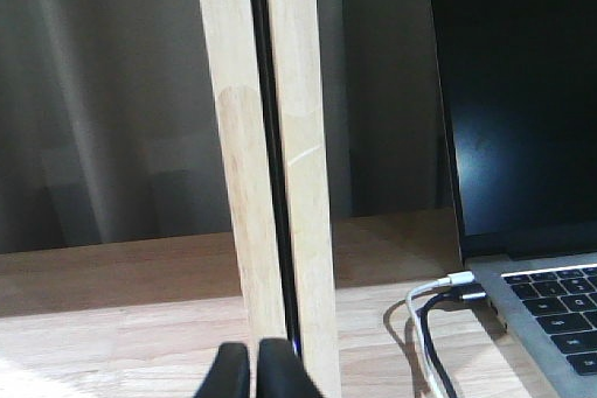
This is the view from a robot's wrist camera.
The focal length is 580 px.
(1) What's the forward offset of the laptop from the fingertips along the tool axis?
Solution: 359 millimetres
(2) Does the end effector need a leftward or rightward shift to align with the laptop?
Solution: right
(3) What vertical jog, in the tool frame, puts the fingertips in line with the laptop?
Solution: up: 37 millimetres
